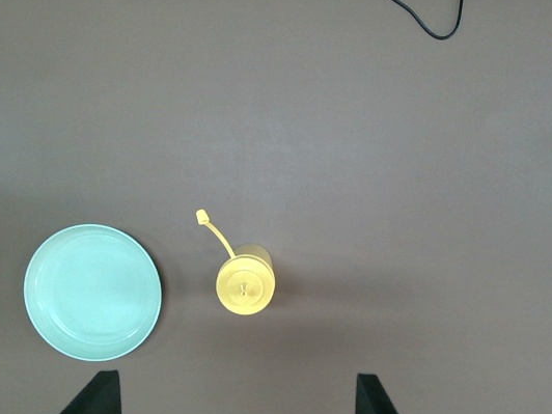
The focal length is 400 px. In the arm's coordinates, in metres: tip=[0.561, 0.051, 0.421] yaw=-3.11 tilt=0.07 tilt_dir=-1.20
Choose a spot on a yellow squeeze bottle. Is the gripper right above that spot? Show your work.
Yellow squeeze bottle: at (244, 287)
Spot straight below the gripper: (261, 283)
Gap right in the picture ≈ -0.018 m
Gap up in the picture ≈ -0.004 m
Picture right, in the arm's axes = (cos(yaw), sin(yaw)) = (cos(-3.11), sin(-3.11)) = (-1.000, -0.032)
Picture up, in the arm's axes = (-sin(yaw), cos(yaw)) = (0.032, -1.000)
Move = gap right · picture right + gap up · picture up = -0.018 · (-1.000, -0.032) + (-0.004) · (0.032, -1.000) = (0.018, 0.005) m
New position = tip + move = (0.561, 0.051) + (0.018, 0.005) = (0.579, 0.056) m
Distance to move = √(0.018² + 0.005²) = 0.019 m
Lined up (within 0.02 m)? 0.019 < 0.02, so yes
